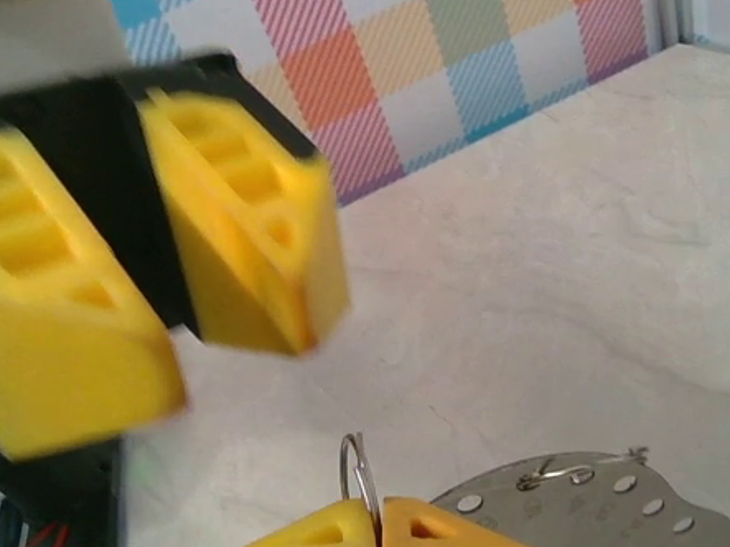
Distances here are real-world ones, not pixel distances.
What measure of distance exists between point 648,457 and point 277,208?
1.027 feet

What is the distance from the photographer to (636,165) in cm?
58.8

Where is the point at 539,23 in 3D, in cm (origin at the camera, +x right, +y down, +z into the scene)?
(20.6, -29.4, 76.8)

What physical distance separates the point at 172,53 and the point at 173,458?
40.7 centimetres

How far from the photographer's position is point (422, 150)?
0.795 metres

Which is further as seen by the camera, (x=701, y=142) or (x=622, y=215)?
(x=701, y=142)

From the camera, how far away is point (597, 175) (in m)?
0.599

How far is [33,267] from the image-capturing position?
10.2 cm

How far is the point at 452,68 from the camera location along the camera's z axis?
2.492 ft

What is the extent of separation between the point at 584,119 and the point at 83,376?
2.249 feet

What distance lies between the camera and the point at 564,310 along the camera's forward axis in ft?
1.548

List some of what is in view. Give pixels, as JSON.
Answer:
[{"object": "keyring", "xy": [363, 476]}]

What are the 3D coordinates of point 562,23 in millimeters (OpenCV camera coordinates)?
(236, -297, 776)

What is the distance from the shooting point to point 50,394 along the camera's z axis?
0.316 ft

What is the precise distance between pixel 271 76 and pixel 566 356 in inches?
17.61

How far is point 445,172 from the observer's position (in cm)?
71.4

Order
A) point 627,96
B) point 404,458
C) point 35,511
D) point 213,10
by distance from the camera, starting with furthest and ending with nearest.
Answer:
point 627,96 > point 213,10 > point 35,511 > point 404,458

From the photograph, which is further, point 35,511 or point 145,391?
point 35,511
